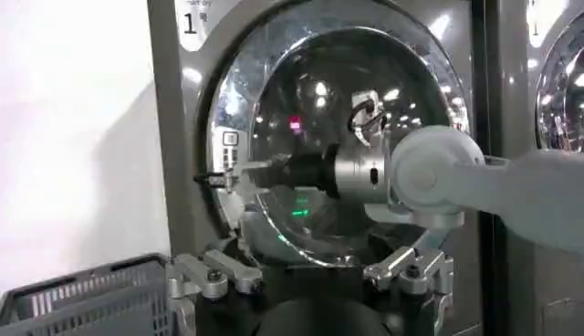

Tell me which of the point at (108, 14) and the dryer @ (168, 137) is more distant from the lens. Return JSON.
{"answer": "point at (108, 14)"}
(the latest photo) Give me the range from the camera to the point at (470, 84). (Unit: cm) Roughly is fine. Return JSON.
{"answer_cm": 68}
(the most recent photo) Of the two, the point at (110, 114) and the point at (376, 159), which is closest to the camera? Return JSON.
{"answer": "point at (376, 159)"}
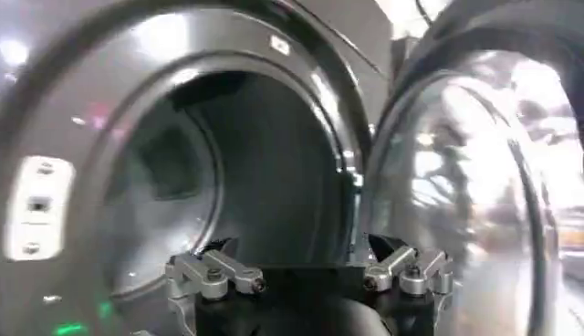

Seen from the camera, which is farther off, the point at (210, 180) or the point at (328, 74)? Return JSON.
{"answer": "point at (210, 180)"}
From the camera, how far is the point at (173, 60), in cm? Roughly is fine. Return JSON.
{"answer_cm": 32}
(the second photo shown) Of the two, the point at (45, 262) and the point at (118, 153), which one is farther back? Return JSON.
{"answer": "point at (118, 153)"}
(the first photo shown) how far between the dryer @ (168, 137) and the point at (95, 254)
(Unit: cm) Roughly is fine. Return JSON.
{"answer_cm": 86}
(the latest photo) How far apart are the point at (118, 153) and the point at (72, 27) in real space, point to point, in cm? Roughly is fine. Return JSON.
{"answer_cm": 11}
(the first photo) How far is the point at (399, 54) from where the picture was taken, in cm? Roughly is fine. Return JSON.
{"answer_cm": 55}
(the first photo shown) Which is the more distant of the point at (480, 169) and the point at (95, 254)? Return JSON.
{"answer": "point at (95, 254)"}
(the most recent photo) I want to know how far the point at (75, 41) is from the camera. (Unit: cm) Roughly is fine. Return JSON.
{"answer_cm": 25}
